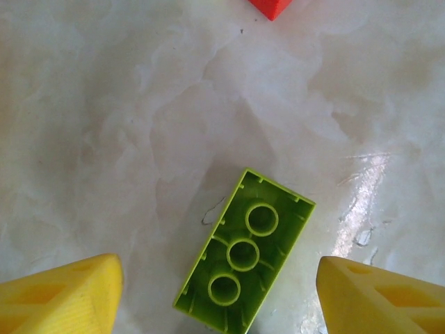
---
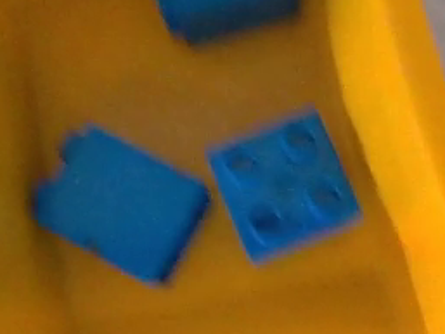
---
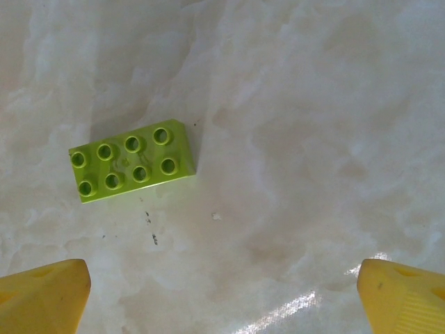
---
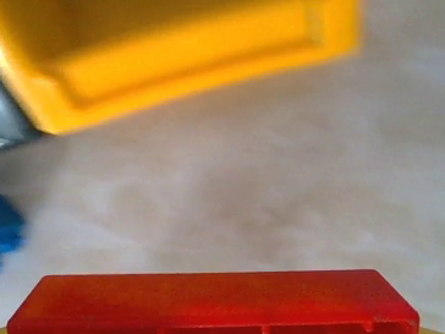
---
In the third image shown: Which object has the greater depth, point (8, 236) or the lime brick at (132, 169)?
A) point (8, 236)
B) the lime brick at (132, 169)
A
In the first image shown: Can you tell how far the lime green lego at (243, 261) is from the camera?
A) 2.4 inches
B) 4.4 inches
B
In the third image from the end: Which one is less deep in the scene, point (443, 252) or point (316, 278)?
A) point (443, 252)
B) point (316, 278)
A
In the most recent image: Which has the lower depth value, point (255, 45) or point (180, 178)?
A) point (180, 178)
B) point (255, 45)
B
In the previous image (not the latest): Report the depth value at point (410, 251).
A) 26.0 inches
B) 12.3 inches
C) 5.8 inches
C
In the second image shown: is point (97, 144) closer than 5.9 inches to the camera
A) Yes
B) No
B
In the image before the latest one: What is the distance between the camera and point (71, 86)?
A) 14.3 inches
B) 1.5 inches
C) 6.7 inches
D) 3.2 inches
C
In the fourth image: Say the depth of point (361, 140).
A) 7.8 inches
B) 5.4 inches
A
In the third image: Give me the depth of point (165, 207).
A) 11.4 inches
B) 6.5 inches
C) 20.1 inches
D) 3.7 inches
B
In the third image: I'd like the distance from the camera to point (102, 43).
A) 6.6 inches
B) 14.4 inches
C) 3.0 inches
A
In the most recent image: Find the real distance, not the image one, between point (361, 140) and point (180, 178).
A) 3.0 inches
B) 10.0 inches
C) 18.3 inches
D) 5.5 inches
A
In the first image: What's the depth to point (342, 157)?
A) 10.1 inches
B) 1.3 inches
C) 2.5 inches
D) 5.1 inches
D
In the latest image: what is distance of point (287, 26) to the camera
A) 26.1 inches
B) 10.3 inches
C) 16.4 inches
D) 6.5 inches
D
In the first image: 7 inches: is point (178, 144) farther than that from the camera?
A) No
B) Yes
A
